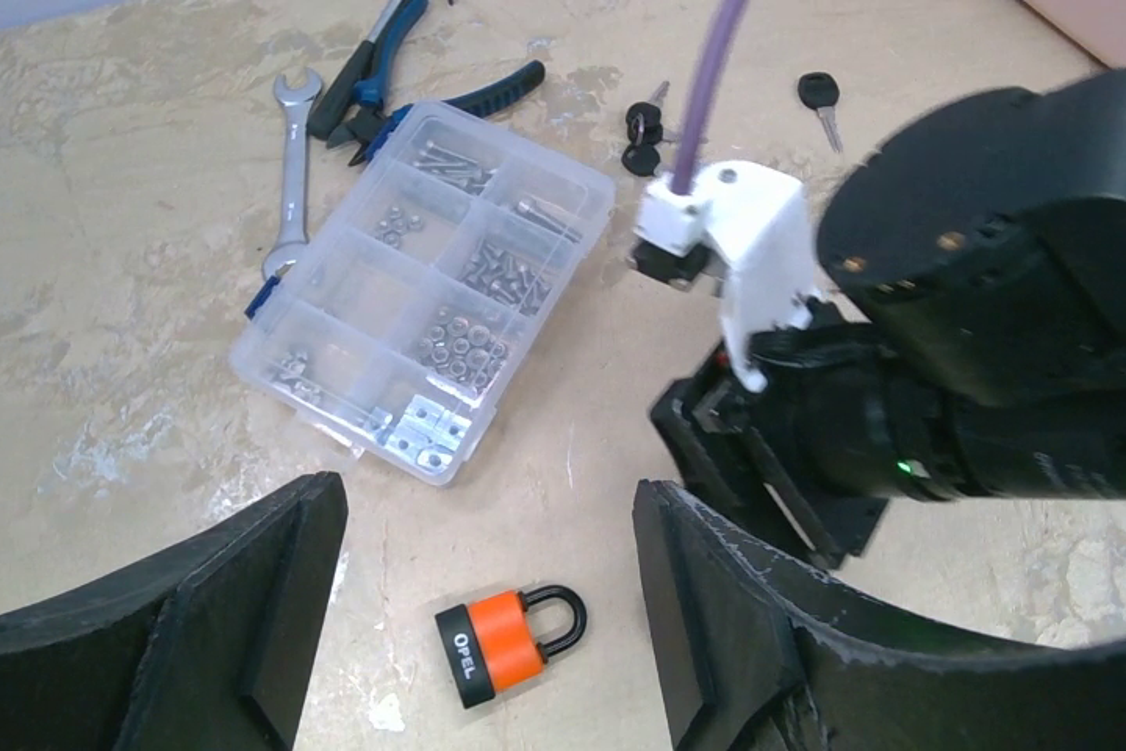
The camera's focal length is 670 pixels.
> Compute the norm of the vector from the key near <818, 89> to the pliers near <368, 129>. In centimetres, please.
about 30.6 centimetres
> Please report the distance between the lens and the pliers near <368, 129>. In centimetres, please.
about 43.3 centimetres
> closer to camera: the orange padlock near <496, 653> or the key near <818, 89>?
the orange padlock
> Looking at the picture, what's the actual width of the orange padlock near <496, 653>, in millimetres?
about 40 millimetres
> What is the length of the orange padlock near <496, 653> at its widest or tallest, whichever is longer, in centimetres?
about 7.1 centimetres
